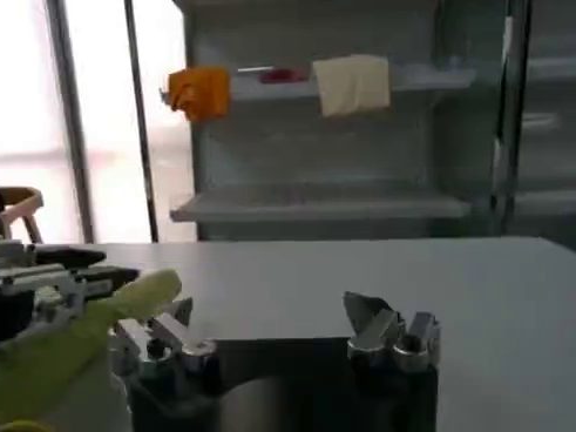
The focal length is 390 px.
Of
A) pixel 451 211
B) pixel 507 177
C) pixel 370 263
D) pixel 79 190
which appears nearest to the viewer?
pixel 370 263

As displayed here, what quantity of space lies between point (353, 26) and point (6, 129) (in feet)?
5.711

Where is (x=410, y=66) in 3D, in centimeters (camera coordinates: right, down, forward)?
(43.9, -54.1, 144.7)

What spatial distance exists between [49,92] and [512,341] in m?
2.113

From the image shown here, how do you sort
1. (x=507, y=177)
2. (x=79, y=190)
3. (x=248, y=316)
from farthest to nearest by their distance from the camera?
(x=79, y=190)
(x=507, y=177)
(x=248, y=316)

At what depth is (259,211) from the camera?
1.188 m

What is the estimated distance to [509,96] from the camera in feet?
3.215

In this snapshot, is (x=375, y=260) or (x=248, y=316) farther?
(x=375, y=260)

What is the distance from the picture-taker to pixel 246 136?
1511 mm

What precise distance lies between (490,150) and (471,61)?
30.2cm

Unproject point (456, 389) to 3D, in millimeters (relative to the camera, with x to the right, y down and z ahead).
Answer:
(121, 125, 285)

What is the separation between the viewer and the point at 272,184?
60.56 inches

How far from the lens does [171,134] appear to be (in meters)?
1.750

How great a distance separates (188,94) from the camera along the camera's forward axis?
44.06 inches

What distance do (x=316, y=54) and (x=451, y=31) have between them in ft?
1.501

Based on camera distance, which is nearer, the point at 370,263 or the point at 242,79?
the point at 370,263

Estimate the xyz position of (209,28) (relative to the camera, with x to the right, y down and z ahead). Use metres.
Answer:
(-0.302, -0.713, 1.473)

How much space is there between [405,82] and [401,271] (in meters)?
0.770

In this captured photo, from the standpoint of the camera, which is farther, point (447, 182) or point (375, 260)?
point (447, 182)

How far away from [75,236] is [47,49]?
3.002ft

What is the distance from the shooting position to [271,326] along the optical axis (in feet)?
1.236

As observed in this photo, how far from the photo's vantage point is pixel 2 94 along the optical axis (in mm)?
1831

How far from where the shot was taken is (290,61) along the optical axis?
147.9 centimetres
